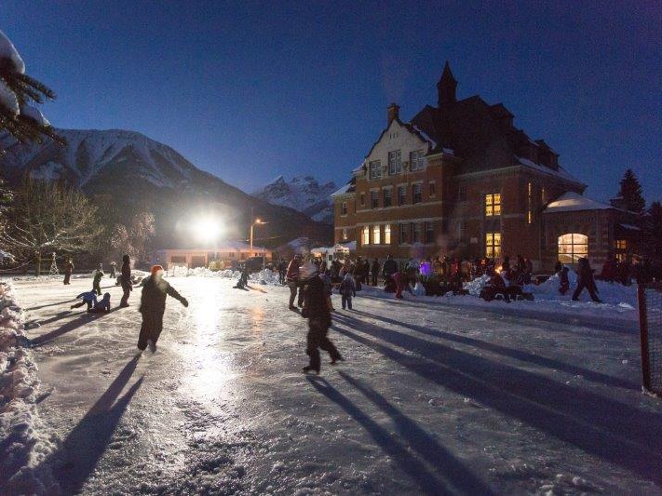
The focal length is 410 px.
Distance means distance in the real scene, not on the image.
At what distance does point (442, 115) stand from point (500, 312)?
28593 millimetres

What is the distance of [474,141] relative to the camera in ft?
109

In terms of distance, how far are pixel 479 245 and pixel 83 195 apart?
40.5m

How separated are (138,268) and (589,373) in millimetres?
59652

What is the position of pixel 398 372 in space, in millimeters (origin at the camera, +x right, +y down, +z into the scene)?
(1001, 1861, 6116)

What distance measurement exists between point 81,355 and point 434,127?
33437 millimetres

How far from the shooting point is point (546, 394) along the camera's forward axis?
5160mm

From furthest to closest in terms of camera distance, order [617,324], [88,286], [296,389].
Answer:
[88,286] > [617,324] > [296,389]

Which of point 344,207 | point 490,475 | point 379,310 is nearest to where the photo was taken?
point 490,475

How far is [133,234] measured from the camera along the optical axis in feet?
195

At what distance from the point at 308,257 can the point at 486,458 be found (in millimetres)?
5011

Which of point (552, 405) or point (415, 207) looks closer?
point (552, 405)

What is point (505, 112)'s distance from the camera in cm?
3415

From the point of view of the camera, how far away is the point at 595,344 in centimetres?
821

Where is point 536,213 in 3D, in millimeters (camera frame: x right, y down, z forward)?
(14560, -2437, 29102)

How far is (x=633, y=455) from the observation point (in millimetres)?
3489

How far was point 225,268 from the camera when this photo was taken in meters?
49.2

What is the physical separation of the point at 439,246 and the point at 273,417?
29784 millimetres

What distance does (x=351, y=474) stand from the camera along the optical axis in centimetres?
315

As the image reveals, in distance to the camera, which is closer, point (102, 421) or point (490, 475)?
point (490, 475)

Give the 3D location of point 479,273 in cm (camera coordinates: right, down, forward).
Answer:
(889, 150, 2450)

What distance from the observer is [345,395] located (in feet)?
16.6

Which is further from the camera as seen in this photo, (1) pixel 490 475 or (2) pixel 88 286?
(2) pixel 88 286
